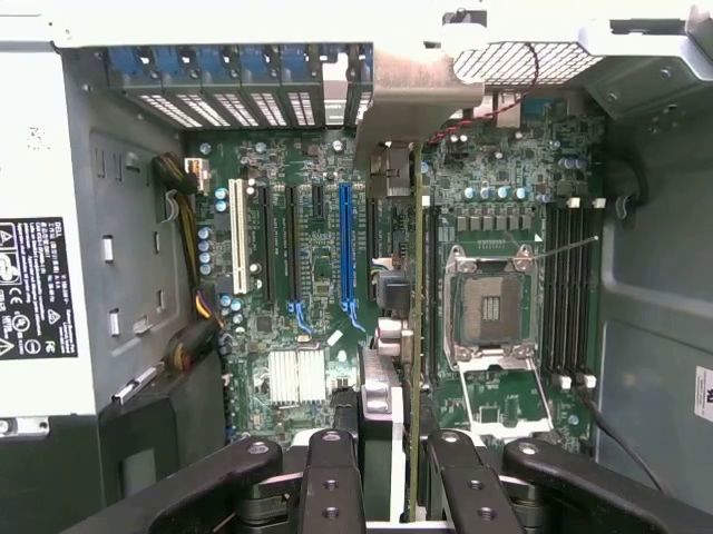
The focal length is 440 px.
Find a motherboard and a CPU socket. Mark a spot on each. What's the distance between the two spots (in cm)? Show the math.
Motherboard: pixel (310, 255), depth: about 34.3 cm
CPU socket: pixel (488, 292), depth: about 35.1 cm
Offset in the image plane: about 14.5 cm
Depth offset = 35.1 - 34.3 = 0.8 cm
Straight-line distance = sqrt(offset in the image plane^2 + depth offset^2) = sqrt(14.5^2 + 0.8^2) = 14.5 cm
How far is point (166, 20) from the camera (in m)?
0.18
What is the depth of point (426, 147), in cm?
33.8
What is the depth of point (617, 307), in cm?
33.9
